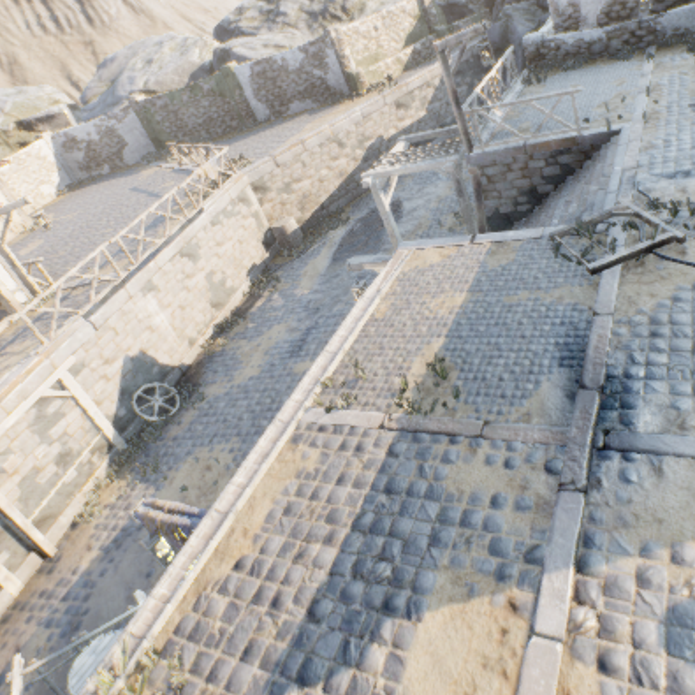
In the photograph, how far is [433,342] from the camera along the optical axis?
878 cm

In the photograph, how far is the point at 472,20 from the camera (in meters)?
27.9

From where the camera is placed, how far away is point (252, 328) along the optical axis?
18551mm

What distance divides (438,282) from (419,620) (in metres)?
5.84

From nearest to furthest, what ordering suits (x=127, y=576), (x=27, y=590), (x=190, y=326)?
(x=127, y=576) → (x=27, y=590) → (x=190, y=326)

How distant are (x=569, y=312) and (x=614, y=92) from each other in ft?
31.9

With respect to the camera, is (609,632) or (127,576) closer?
(609,632)

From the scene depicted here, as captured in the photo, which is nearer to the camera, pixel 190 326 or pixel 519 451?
pixel 519 451

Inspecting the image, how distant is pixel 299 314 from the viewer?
18068 mm

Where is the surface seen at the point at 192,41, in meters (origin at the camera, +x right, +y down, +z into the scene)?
(-9.36, -18.64, 32.69)

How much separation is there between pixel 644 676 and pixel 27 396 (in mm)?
13120

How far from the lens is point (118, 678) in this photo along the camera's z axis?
6.47 m

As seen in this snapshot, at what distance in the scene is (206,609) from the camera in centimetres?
675

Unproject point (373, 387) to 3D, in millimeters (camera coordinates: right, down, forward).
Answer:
(425, 540, 8514)

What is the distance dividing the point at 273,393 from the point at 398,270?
5.91m

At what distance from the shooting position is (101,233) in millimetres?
22044

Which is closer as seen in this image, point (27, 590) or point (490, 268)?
point (490, 268)

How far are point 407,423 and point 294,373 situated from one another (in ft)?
27.2

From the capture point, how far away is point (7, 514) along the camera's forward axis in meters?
13.0

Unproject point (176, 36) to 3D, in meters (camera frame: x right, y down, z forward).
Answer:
(-10.75, -19.76, 34.11)

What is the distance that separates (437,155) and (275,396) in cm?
820

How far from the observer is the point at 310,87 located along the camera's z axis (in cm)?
2679

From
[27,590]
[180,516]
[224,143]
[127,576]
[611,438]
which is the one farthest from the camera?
[224,143]
